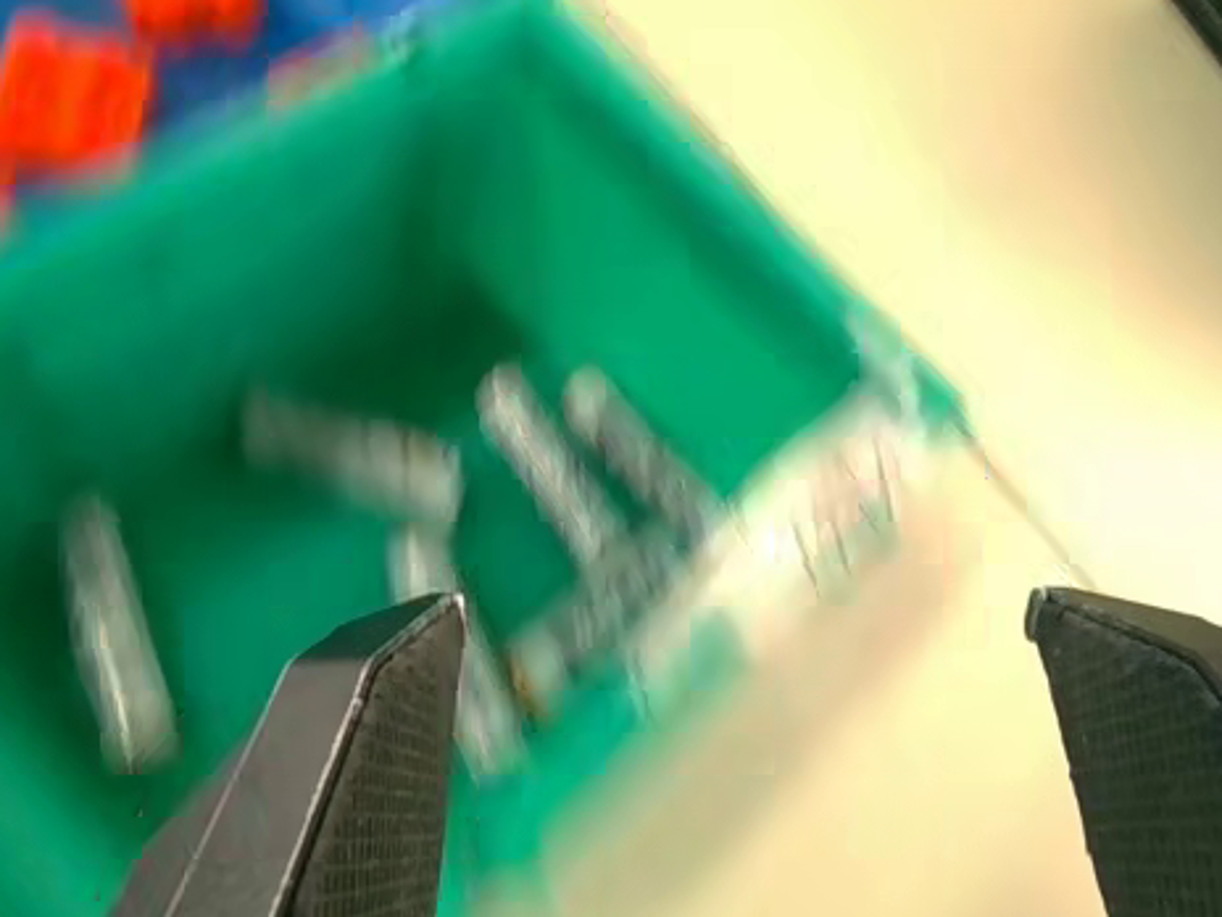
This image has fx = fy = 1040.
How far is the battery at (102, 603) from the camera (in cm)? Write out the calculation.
Physical size ≈ 5.6 cm
Opposite edges: (74, 505), (148, 763)
Size in pixels = √((148 - 74)² + (763 - 505)²) = 268 px
Depth = focal length × physical size / size in pixels = 1040 × 5.6 / 268 = 21.7 cm
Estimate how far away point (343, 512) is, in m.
0.236
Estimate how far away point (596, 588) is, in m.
0.239
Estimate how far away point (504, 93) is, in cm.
22.0
